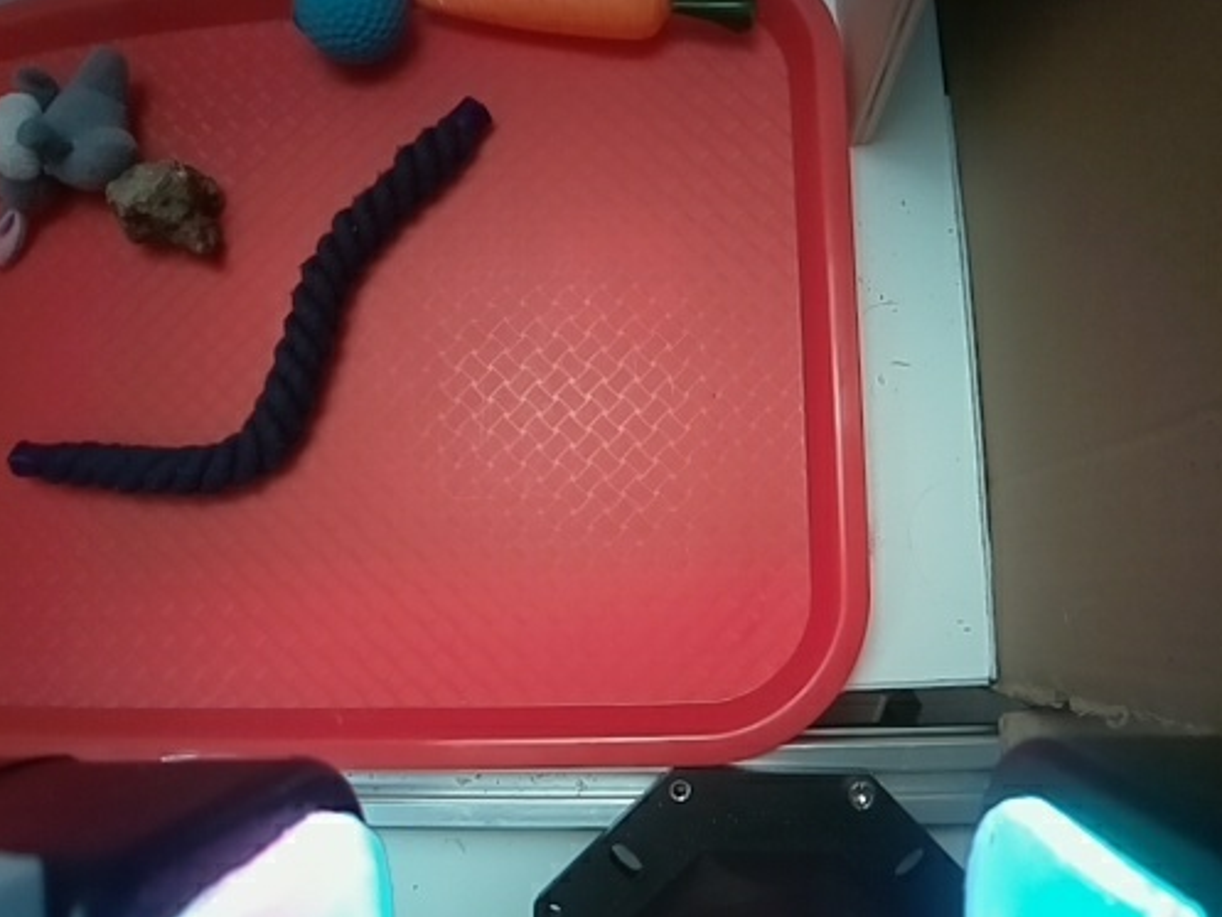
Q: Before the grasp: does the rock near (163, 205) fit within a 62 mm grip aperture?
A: yep
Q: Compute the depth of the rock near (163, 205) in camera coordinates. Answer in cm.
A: 27.6 cm
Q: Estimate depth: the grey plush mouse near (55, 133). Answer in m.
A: 0.278 m
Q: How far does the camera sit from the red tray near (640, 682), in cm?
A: 28.1 cm
